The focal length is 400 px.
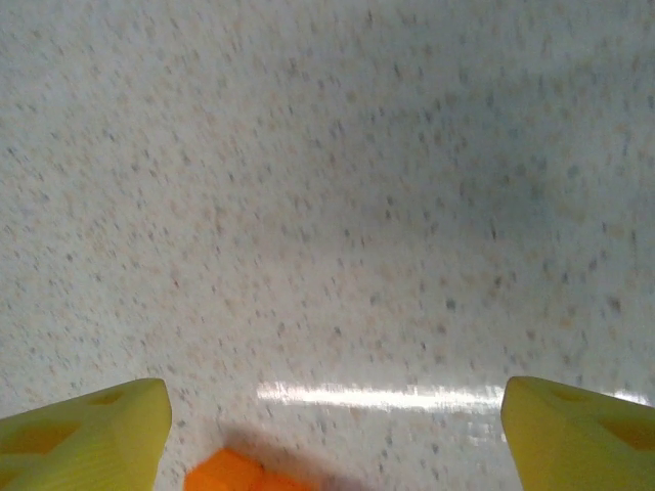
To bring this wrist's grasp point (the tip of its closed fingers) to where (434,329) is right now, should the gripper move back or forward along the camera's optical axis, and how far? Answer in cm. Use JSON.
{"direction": "forward", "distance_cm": 5.5}

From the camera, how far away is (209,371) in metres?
0.191

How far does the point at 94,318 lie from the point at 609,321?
9.32 inches

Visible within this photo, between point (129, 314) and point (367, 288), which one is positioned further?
point (129, 314)

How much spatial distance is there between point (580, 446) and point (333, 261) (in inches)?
4.22

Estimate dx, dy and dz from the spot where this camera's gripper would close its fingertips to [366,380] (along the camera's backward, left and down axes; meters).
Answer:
(-0.068, -0.014, 0.018)

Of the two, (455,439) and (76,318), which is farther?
(76,318)

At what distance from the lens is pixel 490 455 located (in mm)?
145

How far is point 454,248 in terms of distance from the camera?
0.470 feet

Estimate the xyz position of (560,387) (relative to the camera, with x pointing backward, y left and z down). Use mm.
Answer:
(-83, -48, 29)

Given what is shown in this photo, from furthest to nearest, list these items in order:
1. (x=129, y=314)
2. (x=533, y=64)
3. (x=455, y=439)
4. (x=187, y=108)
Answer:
(x=129, y=314) > (x=187, y=108) > (x=455, y=439) > (x=533, y=64)

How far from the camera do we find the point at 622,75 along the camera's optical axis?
0.393 feet

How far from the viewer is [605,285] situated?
4.99 inches

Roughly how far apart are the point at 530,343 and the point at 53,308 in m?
0.247

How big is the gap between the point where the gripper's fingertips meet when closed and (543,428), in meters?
0.043

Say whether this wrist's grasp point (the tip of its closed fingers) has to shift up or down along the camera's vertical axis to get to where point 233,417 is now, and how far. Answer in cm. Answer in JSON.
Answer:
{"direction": "down", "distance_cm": 4.5}

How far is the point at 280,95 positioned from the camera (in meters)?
0.163

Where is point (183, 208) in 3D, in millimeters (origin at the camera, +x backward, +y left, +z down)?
(-187, 68, -19)

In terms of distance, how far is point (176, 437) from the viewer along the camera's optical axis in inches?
8.00

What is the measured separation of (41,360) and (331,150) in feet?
0.721

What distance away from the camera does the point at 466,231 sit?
141 millimetres

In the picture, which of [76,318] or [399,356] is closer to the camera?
[399,356]

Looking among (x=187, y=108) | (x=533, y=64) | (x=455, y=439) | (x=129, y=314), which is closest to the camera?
(x=533, y=64)

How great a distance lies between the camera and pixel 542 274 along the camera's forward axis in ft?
0.437

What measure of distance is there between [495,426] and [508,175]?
89 mm

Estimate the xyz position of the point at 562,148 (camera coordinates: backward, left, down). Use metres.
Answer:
(-0.128, -0.075, -0.032)

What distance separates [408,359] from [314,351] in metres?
0.040
